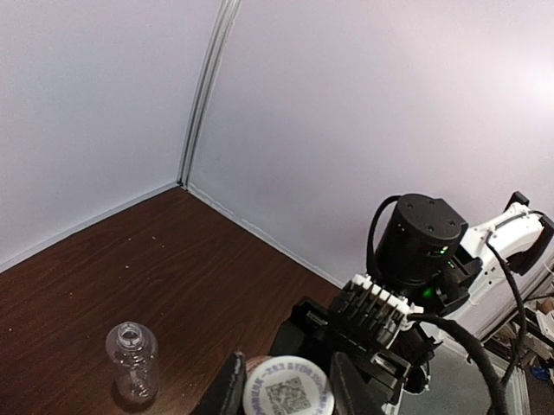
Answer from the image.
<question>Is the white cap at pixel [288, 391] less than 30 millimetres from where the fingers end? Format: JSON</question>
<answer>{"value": true}</answer>
